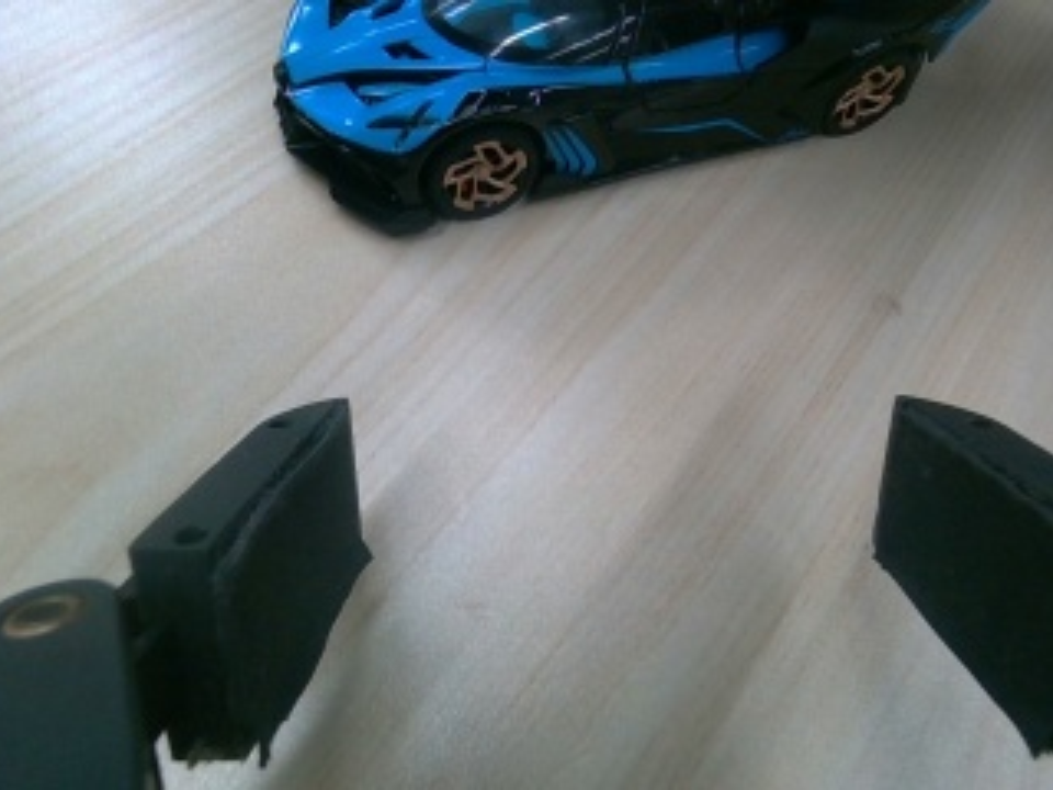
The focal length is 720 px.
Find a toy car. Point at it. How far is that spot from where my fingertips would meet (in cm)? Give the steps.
Where the fingertips would meet: pixel (607, 442), depth ≈ 11.4 cm
Toy car: pixel (590, 83), depth ≈ 13.5 cm
Ahead = object depth - fingertip depth = 13.5 - 11.4 = 2.1 cm
Right of the fingertips ≈ -0.1 cm
Down from the fingertips ≈ -6.6 cm
Straight-line distance = √(ahead² + right² + down²) = √(2.1² + (-0.1)² + (-6.6)²) = 6.9 cm
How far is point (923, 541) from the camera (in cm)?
8.5
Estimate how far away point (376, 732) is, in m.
0.101
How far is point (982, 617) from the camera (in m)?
0.076
